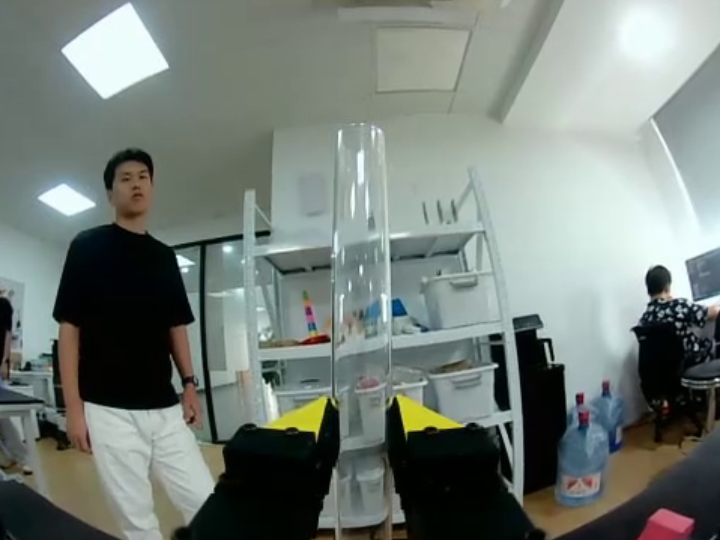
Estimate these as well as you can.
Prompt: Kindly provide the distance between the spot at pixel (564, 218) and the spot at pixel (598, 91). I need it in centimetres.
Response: 106.4

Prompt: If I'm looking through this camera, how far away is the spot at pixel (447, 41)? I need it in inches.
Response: 57.1

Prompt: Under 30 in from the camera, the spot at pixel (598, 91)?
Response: no

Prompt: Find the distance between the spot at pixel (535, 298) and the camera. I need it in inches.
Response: 70.2

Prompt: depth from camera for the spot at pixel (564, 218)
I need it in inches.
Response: 73.7

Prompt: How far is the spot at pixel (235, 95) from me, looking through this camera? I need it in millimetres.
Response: 1783

